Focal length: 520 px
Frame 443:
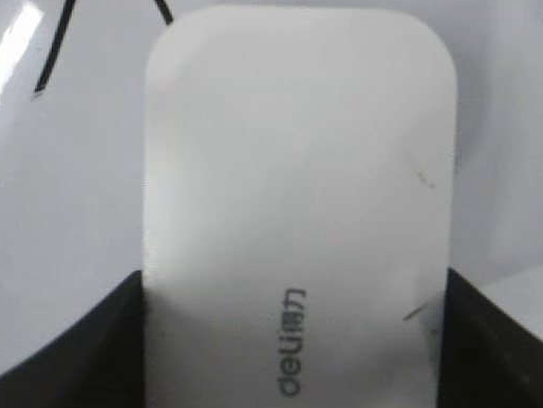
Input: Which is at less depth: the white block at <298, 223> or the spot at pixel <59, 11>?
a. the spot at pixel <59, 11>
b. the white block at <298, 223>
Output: b. the white block at <298, 223>
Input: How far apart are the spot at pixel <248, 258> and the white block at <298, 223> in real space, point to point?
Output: 1.2cm.
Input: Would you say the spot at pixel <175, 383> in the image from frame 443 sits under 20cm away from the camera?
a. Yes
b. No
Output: a. Yes
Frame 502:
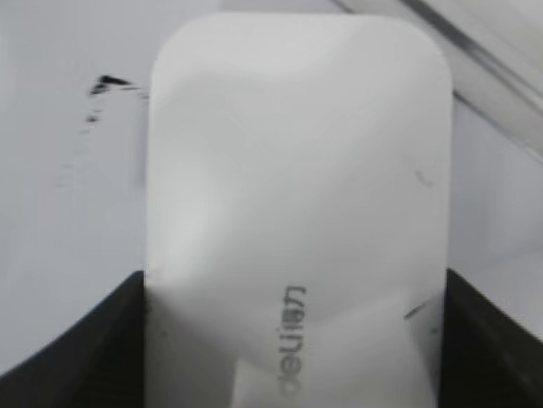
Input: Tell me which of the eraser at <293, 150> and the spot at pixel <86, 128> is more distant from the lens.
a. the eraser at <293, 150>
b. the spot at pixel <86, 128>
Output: b. the spot at pixel <86, 128>
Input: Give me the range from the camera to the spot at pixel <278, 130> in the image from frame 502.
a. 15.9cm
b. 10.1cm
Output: b. 10.1cm
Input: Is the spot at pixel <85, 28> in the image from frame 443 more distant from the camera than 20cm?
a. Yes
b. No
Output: b. No
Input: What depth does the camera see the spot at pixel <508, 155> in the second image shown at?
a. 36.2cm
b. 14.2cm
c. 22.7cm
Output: b. 14.2cm
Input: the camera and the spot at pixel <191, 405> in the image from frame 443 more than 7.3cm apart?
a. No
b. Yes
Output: b. Yes
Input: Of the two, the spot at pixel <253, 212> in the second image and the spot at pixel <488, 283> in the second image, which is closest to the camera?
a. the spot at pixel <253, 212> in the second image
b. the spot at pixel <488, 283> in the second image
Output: a. the spot at pixel <253, 212> in the second image
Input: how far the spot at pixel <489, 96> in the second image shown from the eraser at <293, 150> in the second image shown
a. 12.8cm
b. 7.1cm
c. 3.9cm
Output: b. 7.1cm
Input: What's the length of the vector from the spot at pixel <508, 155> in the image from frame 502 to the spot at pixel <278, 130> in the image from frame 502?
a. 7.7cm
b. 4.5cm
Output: a. 7.7cm
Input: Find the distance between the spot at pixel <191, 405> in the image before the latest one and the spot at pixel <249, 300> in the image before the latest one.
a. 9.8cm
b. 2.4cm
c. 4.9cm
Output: b. 2.4cm
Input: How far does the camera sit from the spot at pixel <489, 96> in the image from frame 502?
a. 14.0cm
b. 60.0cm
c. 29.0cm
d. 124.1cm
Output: a. 14.0cm
